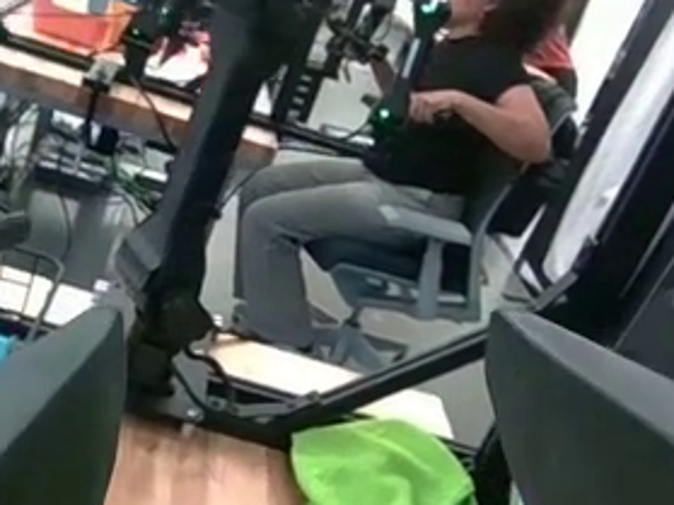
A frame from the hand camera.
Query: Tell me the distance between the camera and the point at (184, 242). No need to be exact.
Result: Around 69 cm
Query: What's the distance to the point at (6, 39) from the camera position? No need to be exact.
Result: Around 173 cm
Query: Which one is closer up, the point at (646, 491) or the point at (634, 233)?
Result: The point at (646, 491)
